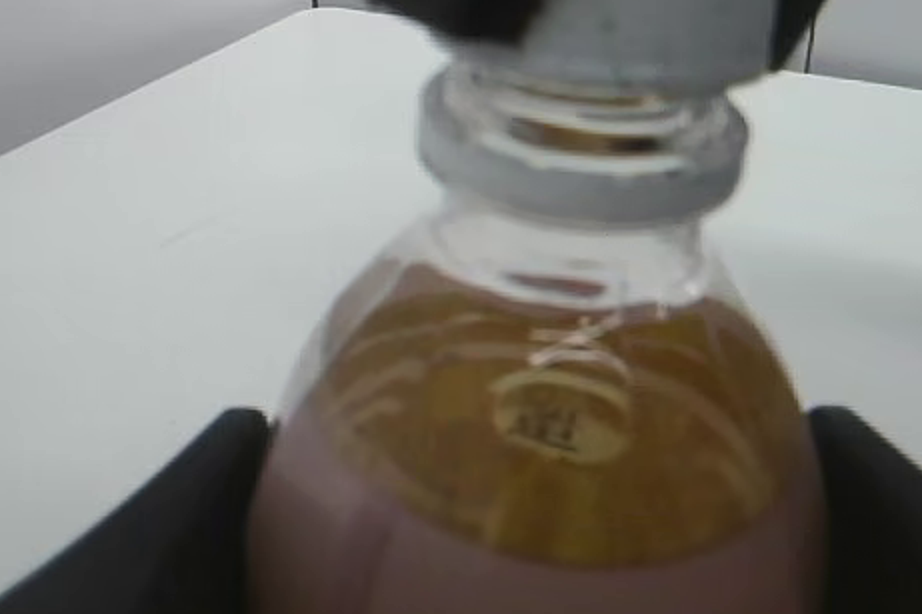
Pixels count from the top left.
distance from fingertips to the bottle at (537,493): 3 cm
